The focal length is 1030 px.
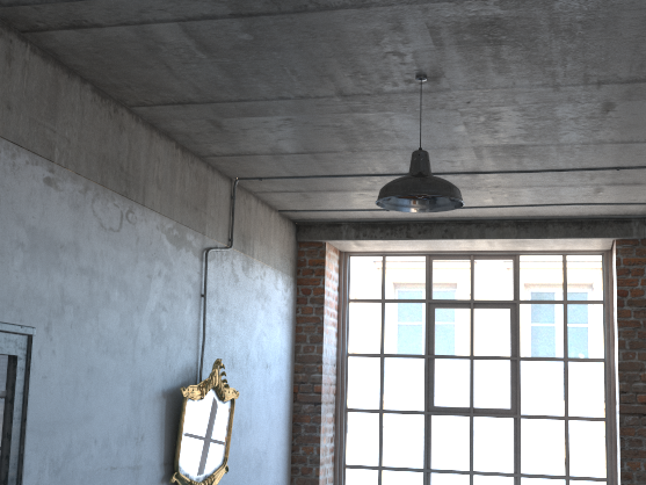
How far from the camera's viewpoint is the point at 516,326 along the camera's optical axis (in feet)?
36.2

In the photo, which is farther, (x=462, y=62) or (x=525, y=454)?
(x=525, y=454)

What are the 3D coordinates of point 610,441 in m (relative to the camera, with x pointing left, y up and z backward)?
(-2.91, -2.02, -10.60)

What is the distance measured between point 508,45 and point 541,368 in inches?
242

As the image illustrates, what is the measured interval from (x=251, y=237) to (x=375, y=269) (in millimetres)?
2539

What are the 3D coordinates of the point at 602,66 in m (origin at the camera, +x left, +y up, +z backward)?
(-1.54, 0.97, -5.70)

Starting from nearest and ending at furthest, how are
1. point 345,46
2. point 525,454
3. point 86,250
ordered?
point 345,46
point 86,250
point 525,454

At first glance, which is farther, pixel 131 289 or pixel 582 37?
pixel 131 289

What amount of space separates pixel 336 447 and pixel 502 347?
2080 millimetres

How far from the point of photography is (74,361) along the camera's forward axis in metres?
5.96

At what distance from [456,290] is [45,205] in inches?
252

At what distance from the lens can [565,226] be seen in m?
10.2

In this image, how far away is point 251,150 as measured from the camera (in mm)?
7793

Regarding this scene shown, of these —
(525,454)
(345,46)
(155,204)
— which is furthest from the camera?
(525,454)

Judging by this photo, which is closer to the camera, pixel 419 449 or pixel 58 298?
pixel 58 298

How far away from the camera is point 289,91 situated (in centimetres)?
628

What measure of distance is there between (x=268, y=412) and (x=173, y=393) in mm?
2482

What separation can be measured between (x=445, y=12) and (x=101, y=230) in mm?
2594

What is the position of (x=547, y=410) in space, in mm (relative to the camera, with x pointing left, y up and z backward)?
(-2340, -1744, -10857)

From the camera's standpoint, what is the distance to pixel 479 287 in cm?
1122

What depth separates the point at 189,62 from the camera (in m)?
5.78

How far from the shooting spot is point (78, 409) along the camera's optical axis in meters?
6.00

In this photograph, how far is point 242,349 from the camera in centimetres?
906
